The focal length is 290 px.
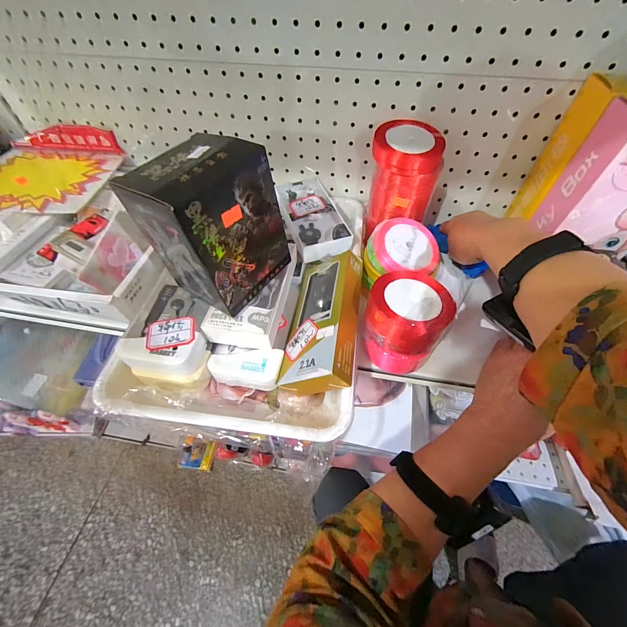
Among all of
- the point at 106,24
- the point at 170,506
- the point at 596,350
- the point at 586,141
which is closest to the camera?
the point at 596,350

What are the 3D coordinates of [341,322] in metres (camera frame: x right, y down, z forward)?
(0.029, 0.009, 0.304)

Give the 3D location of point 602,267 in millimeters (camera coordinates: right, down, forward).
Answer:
(207, -33, 210)

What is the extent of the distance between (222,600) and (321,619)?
879mm

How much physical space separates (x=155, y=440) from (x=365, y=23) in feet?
3.862

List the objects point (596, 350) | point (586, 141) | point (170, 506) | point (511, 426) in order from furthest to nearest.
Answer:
point (170, 506)
point (586, 141)
point (511, 426)
point (596, 350)

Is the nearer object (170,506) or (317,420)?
(317,420)

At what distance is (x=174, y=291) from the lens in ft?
1.144

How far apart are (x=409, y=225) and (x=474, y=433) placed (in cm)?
25.0

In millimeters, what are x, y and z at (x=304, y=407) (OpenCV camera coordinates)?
(-10, 103, 322)

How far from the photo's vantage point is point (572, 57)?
0.317 meters

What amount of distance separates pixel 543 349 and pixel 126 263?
0.447m

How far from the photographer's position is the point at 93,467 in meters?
1.013

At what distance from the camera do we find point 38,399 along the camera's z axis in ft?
2.156

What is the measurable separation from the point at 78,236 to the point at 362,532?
502mm

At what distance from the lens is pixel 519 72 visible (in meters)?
0.334

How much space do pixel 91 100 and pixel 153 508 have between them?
1.096m

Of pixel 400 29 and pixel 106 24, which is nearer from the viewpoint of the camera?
pixel 400 29

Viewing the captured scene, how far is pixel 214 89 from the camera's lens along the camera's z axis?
1.315 ft

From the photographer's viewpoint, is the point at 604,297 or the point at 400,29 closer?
the point at 604,297

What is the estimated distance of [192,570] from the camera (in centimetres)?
86.1

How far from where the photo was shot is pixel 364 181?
46.8 cm

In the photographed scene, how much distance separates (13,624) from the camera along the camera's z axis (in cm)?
79.3
